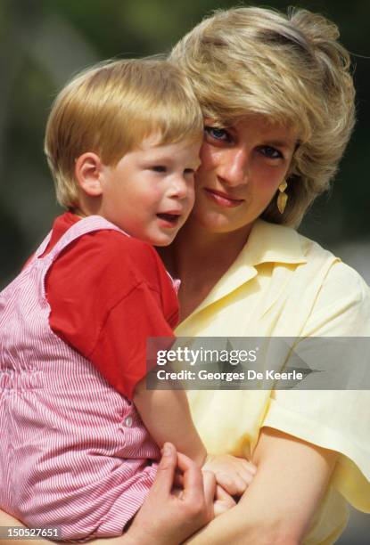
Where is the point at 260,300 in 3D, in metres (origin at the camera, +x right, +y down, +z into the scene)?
(0.18, 0.07, 5.86)

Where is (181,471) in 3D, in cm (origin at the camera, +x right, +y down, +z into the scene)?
(-1, 43, 523)

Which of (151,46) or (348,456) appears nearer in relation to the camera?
(348,456)

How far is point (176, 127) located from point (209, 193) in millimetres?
665

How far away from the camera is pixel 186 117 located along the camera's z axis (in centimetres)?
545

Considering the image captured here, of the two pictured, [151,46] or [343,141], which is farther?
[151,46]

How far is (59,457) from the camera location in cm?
504

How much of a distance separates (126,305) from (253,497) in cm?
58

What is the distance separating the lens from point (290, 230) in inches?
249

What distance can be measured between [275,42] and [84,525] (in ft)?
5.14

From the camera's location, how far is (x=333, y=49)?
20.9ft

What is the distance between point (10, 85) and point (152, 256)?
1787cm

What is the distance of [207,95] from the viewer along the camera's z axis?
5965 mm

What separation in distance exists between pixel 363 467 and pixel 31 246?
18.3 m

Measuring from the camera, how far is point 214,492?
5281 mm

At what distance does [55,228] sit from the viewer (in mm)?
5344

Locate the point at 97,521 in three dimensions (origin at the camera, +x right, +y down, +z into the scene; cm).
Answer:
(-18, 53, 507)

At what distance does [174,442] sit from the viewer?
203 inches

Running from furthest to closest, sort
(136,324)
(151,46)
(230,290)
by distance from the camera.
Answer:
(151,46) > (230,290) > (136,324)

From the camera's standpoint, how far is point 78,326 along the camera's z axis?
16.3 ft

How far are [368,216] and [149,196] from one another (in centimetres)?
2033

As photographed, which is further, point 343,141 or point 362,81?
point 362,81

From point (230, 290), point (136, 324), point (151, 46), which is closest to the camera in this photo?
point (136, 324)
